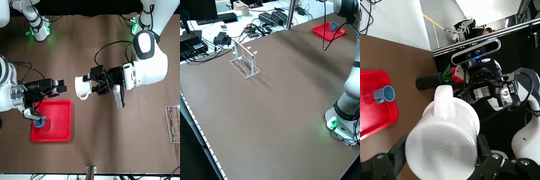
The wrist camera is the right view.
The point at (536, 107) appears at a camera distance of 0.432 m.
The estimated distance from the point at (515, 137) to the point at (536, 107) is 0.146 m.
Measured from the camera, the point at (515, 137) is 0.516 m away.
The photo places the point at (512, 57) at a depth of 1.175 m.
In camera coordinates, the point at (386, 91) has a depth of 0.684 m.
